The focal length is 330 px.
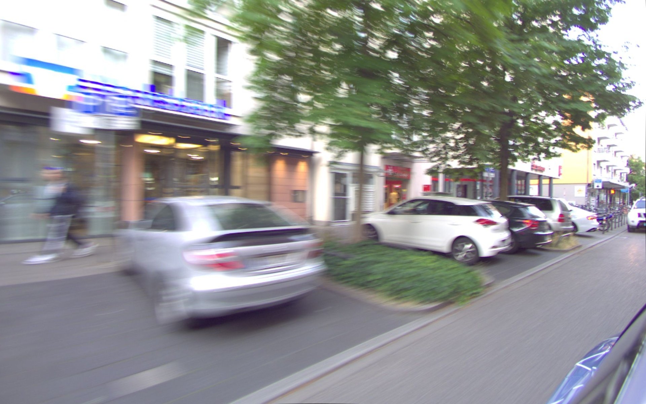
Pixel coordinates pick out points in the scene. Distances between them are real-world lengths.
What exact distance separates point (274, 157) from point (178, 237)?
31.0ft

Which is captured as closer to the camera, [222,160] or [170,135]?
[170,135]

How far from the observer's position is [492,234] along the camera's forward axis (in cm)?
733

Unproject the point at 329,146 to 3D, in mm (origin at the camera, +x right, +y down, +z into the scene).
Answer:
(281, -1288, 8761)

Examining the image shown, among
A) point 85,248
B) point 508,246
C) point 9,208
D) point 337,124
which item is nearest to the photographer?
point 337,124

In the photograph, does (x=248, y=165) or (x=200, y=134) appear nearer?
(x=200, y=134)

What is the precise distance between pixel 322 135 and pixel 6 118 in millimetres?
7865

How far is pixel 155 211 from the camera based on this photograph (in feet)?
16.1

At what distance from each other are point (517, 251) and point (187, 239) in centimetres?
907

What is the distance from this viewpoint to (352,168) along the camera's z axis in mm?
15070

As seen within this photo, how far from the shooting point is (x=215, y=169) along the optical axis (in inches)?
431

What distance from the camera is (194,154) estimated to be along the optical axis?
13950mm

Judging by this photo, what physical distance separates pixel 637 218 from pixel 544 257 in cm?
1337

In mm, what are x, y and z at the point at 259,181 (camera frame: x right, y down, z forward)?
(-2262, -628, 12854)

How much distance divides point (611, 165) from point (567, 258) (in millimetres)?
53397

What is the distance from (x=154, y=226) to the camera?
5.07 m

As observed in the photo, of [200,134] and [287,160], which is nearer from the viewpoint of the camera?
[200,134]

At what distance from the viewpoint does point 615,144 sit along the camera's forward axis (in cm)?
4767

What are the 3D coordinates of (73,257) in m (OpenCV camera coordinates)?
(-4.88, 1.14, 6.66)

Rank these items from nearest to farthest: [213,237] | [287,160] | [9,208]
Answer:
1. [213,237]
2. [9,208]
3. [287,160]

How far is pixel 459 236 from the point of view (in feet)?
26.0

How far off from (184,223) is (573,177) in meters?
48.6

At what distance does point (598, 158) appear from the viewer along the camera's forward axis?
39617 mm
